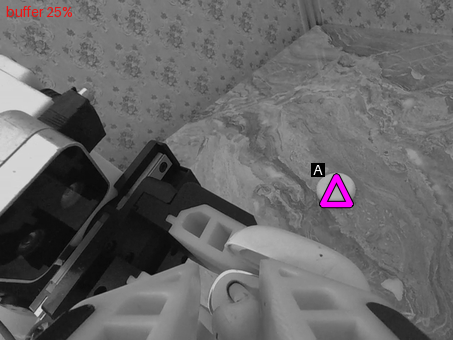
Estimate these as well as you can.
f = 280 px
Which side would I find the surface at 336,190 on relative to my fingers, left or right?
right
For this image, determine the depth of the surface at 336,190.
359 mm
